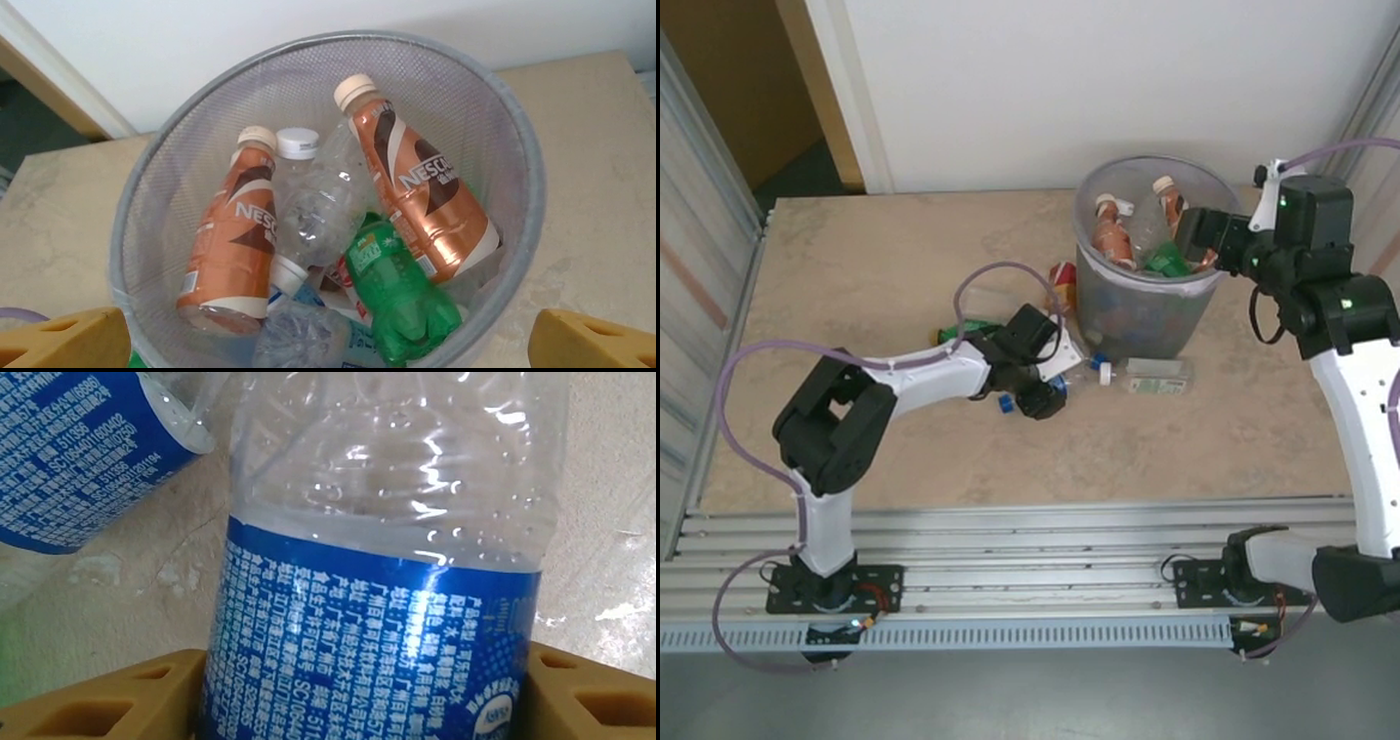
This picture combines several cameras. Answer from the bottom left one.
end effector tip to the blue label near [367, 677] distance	0.037 m
